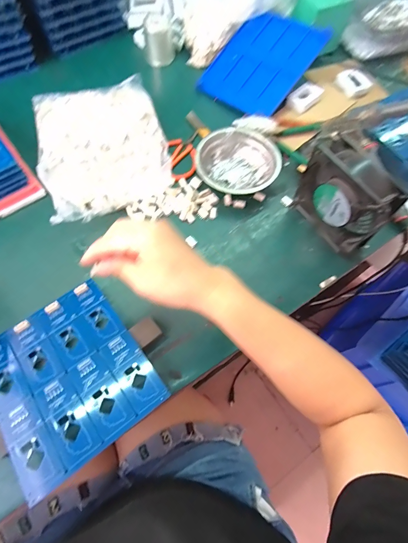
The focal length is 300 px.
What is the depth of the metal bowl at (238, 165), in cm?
48.0
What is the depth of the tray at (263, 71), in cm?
55.7
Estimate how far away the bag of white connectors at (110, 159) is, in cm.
47.9
